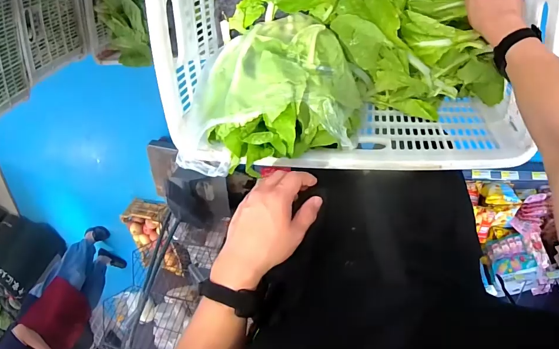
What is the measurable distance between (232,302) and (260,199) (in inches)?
5.20

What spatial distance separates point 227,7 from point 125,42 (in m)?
0.715

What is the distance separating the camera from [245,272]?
416 millimetres

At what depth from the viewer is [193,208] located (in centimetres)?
164.8

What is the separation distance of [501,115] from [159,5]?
0.620m

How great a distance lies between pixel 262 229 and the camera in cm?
43.0

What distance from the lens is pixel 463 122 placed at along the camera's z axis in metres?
0.589

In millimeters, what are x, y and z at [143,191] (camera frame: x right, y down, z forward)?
(-830, 124, 2071)

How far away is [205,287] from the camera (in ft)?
1.415

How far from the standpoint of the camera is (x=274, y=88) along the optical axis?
532 mm

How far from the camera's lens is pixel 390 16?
0.499 metres

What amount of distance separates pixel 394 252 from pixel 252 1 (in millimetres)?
492

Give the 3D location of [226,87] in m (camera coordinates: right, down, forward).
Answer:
(-0.092, -0.141, 0.589)

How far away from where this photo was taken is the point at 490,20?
428 millimetres

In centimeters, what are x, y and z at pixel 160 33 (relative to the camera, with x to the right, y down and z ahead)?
(-19.3, -20.2, 50.5)

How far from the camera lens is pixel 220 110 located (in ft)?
1.862
